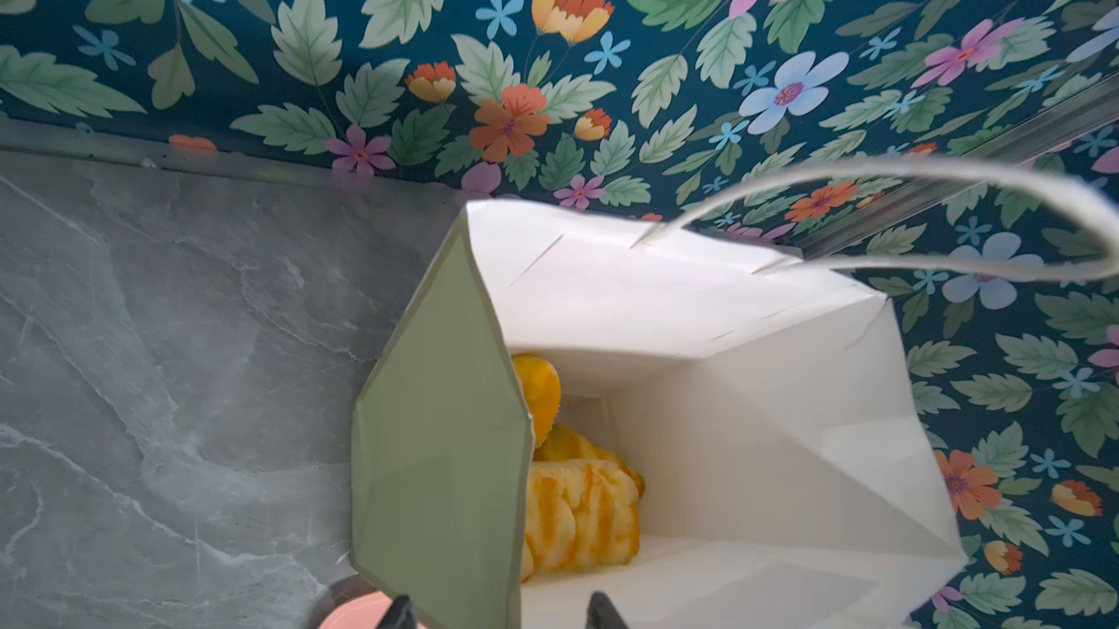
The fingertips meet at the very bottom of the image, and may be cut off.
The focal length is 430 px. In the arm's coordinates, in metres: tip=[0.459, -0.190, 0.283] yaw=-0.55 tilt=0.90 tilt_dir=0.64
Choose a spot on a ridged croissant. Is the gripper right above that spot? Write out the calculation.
Ridged croissant: at (579, 510)
Going straight down, the gripper lands at: (455, 605)
Gap right in the image ≈ 0.114 m
Gap up in the image ≈ 0.031 m
Image right, in the arm's axes = (cos(yaw), sin(yaw)) = (cos(-0.55), sin(-0.55)) = (0.853, -0.523)
Image up, in the arm's axes = (-sin(yaw), cos(yaw)) = (0.523, 0.853)
Move = gap right × image right + gap up × image up = 0.114 × (0.853, -0.523) + 0.031 × (0.523, 0.853) = (0.113, -0.033) m
New position = tip + move = (0.459, -0.190) + (0.113, -0.033) = (0.572, -0.223) m
Length of the move = √(0.113² + (-0.033)²) = 0.118 m
Lined up (within 0.02 m)? 0.118 ≥ 0.02, so no
